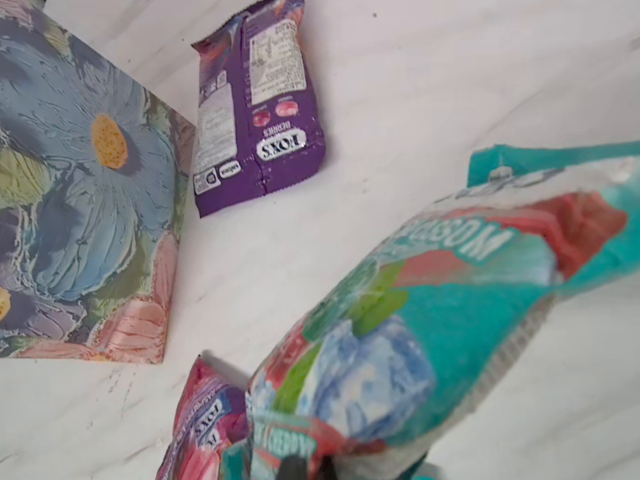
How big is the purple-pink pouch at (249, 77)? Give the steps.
Real size ≈ 15.9 cm
Endpoints: (242, 11), (262, 195)
Size in pixels = √((262 − 242)² + (195 − 11)²) = 185 px
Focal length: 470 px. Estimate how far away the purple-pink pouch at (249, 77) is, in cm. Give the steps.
Depth = focal length × real size ÷ size in pixels = 470 × 15.9 ÷ 185 = 40.4 cm
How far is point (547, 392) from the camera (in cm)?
24.2
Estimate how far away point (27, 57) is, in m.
0.280
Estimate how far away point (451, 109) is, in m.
0.318
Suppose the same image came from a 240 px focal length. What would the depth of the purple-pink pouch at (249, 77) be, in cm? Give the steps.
Depth = focal length × real size ÷ size in pixels = 240 × 15.9 ÷ 185 = 20.6 cm
